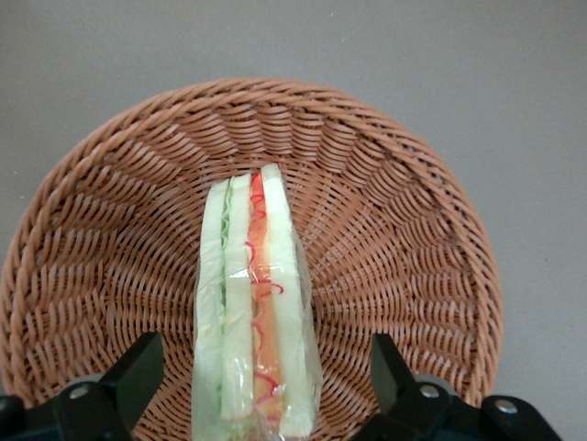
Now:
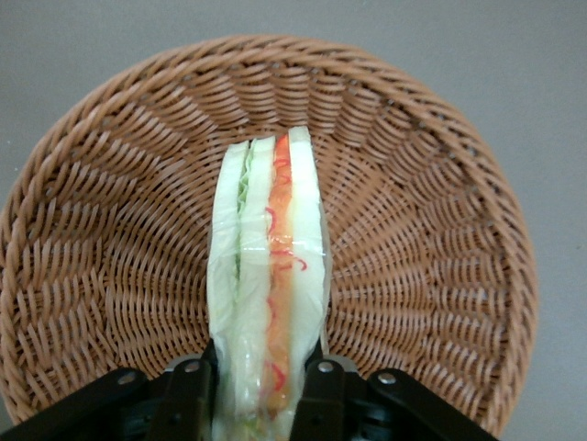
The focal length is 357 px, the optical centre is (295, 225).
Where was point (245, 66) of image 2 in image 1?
[232, 106]
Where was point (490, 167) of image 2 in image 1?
[456, 194]
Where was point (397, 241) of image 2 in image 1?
[376, 258]
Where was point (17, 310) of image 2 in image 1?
[26, 330]
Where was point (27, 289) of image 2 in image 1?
[35, 311]
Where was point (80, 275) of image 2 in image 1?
[83, 295]
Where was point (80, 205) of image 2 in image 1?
[83, 231]
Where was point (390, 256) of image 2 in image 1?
[370, 273]
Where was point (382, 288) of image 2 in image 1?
[364, 303]
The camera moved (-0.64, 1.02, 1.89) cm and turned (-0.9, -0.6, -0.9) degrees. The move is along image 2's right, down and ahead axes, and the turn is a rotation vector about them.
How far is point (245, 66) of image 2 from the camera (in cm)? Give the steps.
Same point in image 1: (232, 106)
Lens distortion: small
Corrected for the turn = (232, 106) rotated by (0.9, 0.6, 0.9) degrees = (237, 99)
Disparity in y = 99 - 66 = 33 px
Pixels from centre = 99 - 225 = -126 px
Depth = (focal length * move down - pixels from centre * move ahead) / disparity = (357 * 1.02 - (-126) * 1.89) / 33 = (364.14 - (-238.14)) / 33 = 602.28 / 33 = 18.3 cm
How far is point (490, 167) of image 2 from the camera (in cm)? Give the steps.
Same point in image 1: (456, 194)
Lens distortion: small
Corrected for the turn = (456, 194) rotated by (0.9, 0.6, 0.9) degrees = (461, 191)
Disparity in x = 461 - 490 = -29 px
Pixels from centre = 461 - 295 = 166 px
Depth = (focal length * move right - pixels from centre * move ahead) / disparity = (357 * (-0.64) - 166 * 1.89) / (-29) = (-228.48 - 313.74) / (-29) = -542.22 / (-29) = 18.7 cm
